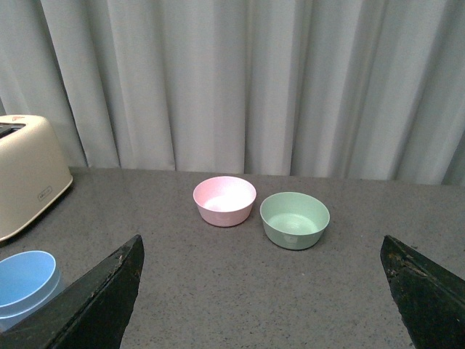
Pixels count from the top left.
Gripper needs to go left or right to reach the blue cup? left
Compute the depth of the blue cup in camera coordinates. 35.8 cm
